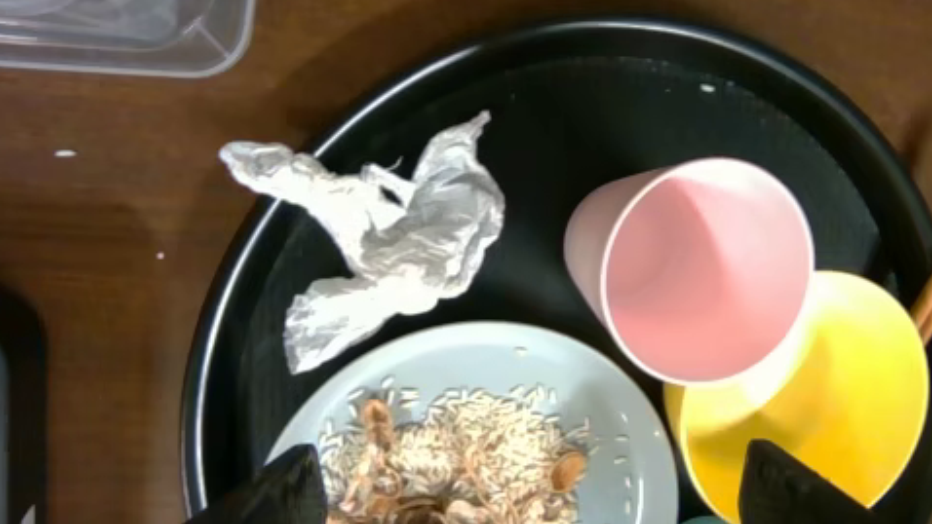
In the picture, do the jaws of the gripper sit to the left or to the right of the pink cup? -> Left
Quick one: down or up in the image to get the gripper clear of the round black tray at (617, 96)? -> Down
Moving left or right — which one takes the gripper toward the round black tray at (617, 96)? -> Right
